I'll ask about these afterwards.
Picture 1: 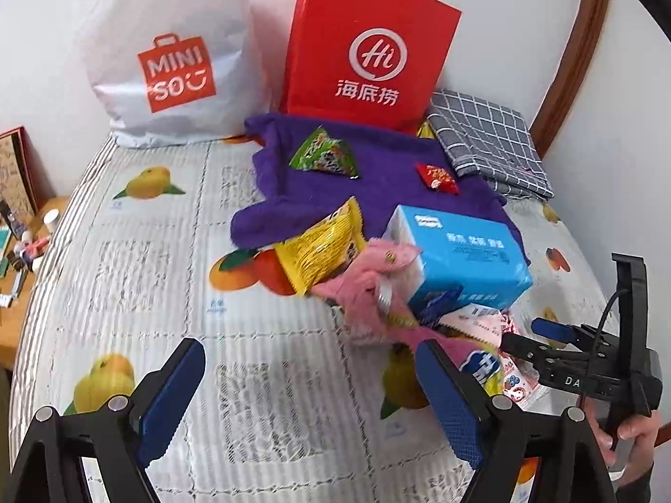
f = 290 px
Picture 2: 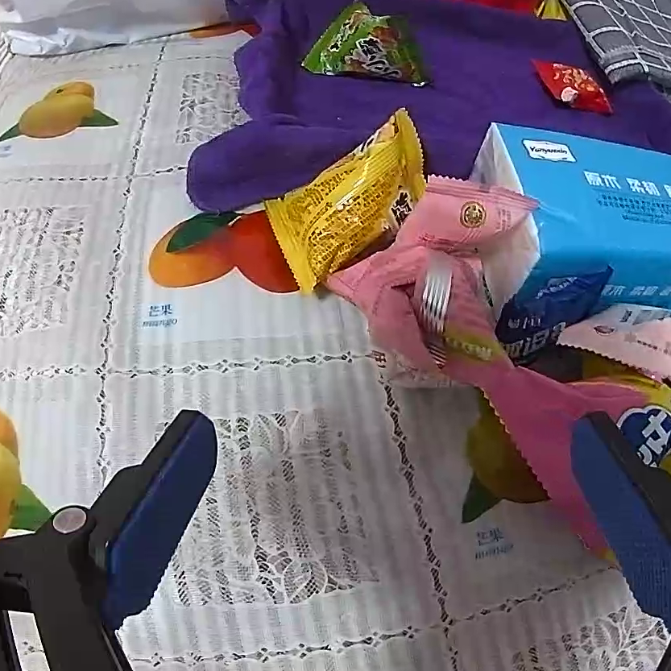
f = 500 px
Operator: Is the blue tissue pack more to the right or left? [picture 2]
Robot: right
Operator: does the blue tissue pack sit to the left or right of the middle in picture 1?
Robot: right
